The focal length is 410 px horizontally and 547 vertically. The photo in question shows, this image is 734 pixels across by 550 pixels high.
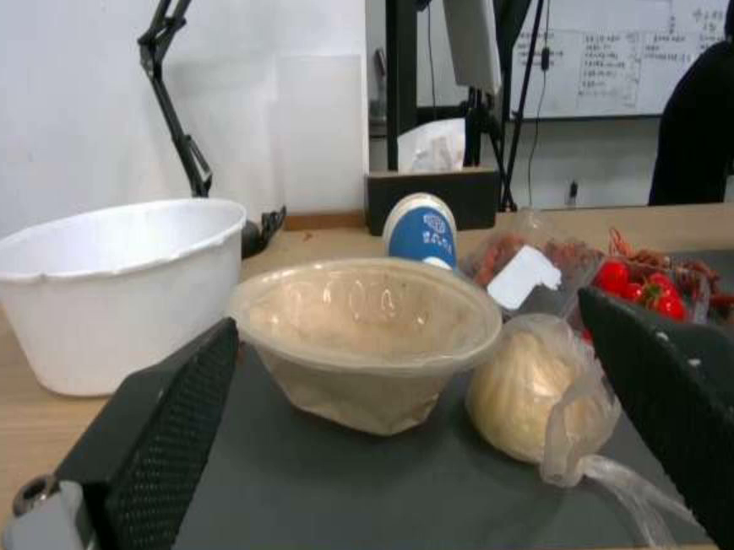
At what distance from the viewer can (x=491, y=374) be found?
0.868 feet

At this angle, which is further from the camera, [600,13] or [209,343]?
[600,13]

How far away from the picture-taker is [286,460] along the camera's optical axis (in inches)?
10.63

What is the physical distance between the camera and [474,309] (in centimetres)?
28.9

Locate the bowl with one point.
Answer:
[363,337]

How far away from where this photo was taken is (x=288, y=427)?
0.977 ft

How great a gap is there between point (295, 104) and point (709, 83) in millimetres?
1737

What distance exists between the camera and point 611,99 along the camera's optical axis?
8.173 ft

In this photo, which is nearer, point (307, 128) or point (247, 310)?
point (247, 310)

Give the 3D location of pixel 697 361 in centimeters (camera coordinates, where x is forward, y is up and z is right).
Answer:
(7.8, -1.3, 6.4)

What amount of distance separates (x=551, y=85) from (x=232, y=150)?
227.4cm

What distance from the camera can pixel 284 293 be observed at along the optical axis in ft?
1.153

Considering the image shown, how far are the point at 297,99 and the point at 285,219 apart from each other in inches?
6.38

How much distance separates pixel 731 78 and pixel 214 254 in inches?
78.02

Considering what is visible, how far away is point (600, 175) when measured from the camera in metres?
2.800

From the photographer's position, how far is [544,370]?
0.254 meters

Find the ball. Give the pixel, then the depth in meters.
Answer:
(523, 395), 0.250 meters

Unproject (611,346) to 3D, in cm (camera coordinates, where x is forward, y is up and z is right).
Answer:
(10.3, -1.3, 6.1)
